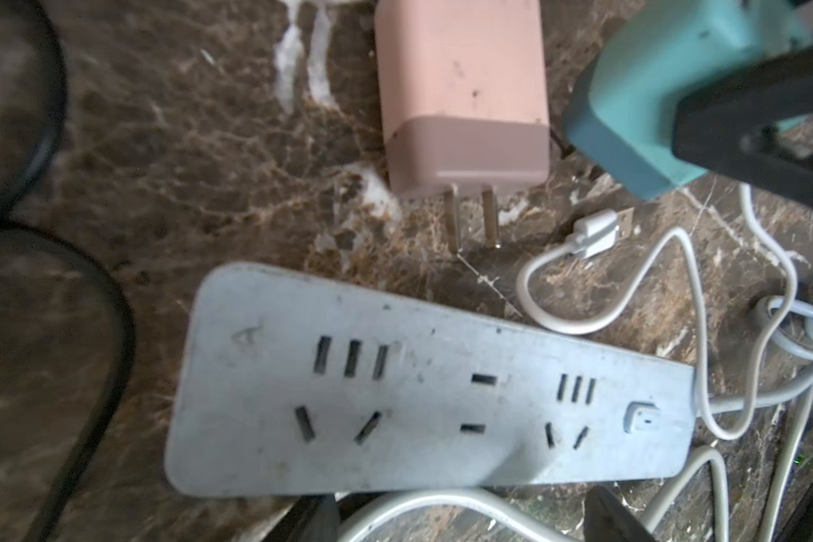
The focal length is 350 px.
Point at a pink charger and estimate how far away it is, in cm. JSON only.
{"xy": [459, 43], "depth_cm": 8.1}
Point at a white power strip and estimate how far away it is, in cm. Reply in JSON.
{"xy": [343, 388], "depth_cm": 7.6}
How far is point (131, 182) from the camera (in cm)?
7.7
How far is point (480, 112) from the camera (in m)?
0.085
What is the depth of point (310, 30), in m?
0.090
